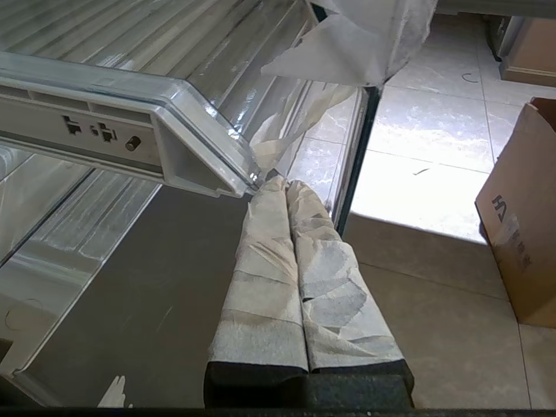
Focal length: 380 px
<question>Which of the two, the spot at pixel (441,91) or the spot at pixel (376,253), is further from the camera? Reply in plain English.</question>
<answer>That's the spot at pixel (441,91).</answer>
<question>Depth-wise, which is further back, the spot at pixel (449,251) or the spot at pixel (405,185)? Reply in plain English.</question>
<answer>The spot at pixel (405,185).</answer>
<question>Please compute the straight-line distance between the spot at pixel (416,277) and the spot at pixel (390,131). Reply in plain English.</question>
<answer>They're about 0.87 meters apart.</answer>
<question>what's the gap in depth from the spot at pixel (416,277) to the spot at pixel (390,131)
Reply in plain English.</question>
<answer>0.62 meters more distance.</answer>
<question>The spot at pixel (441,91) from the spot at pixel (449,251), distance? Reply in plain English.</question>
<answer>It comes to 1.21 meters.</answer>
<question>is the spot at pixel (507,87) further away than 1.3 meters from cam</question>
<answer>Yes</answer>
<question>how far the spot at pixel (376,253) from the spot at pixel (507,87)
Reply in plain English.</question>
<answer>It comes to 1.54 meters.</answer>
